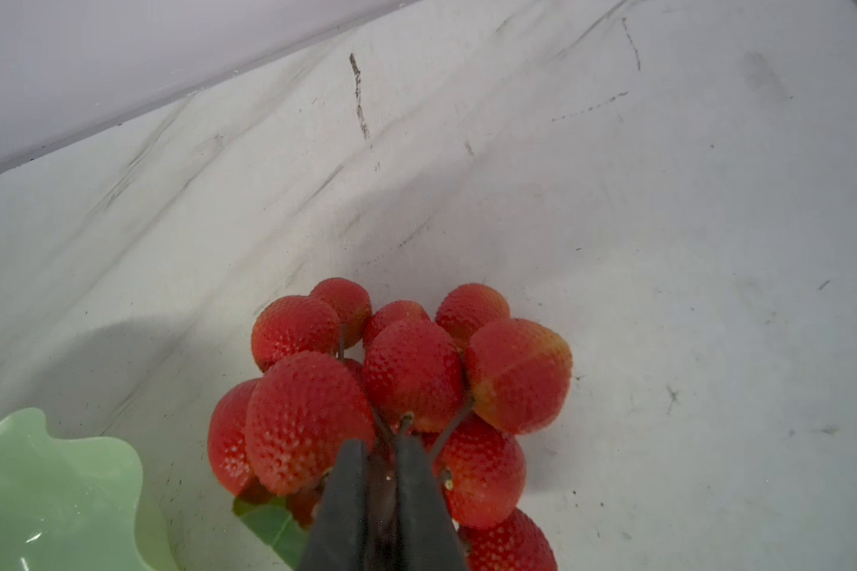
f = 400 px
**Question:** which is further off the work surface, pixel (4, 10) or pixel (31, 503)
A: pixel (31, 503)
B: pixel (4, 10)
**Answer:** B

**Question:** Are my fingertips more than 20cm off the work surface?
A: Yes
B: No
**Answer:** B

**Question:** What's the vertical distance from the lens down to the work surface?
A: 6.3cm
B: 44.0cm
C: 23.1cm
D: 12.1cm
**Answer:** C

